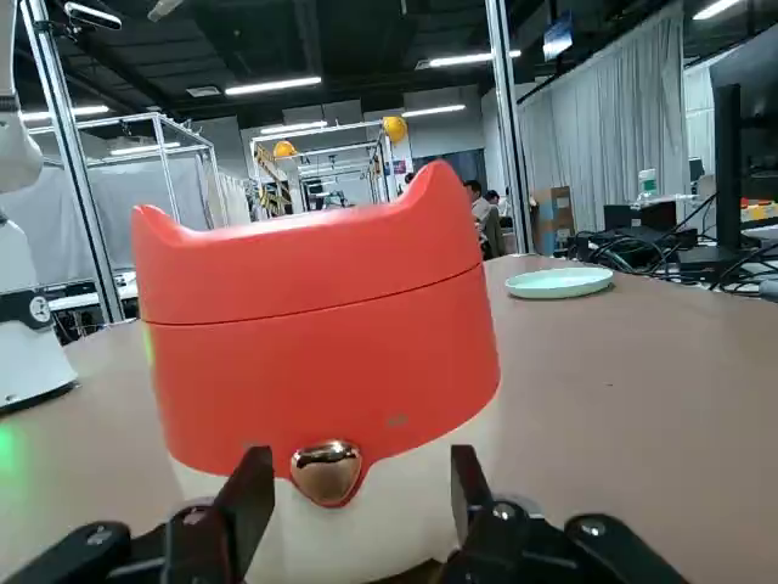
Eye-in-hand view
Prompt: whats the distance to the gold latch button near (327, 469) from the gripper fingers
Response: Looks like 3 centimetres.

